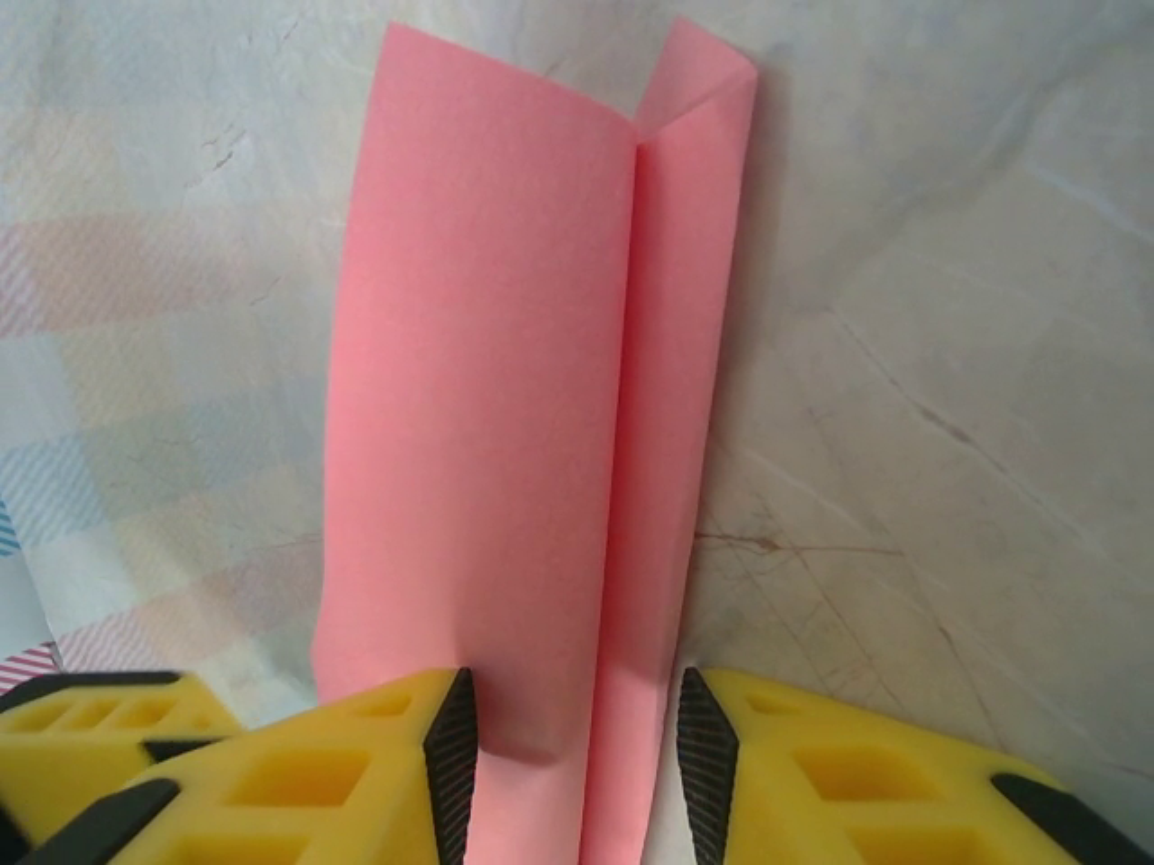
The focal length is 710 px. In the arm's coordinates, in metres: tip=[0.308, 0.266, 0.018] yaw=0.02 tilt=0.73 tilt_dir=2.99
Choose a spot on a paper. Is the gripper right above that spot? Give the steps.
Paper: pixel (505, 361)
Where the gripper would land: (579, 702)
Error right in the picture ≈ -0.004 m
Error up in the picture ≈ 0.046 m
Picture right, in the arm's axes = (cos(yaw), sin(yaw)) = (cos(0.02), sin(0.02)) = (1.000, 0.020)
Picture up, in the arm's axes = (-sin(yaw), cos(yaw)) = (-0.020, 1.000)
Move = error right · picture right + error up · picture up = -0.004 · (1.000, 0.020) + 0.046 · (-0.020, 1.000) = (-0.005, 0.046) m
Target = tip + move = (0.308, 0.266) + (-0.005, 0.046) = (0.303, 0.312) m
Distance to move = √((-0.005)² + 0.046²) = 0.046 m
Lined up (within 0.02 m)? 0.046 ≥ 0.02, so no
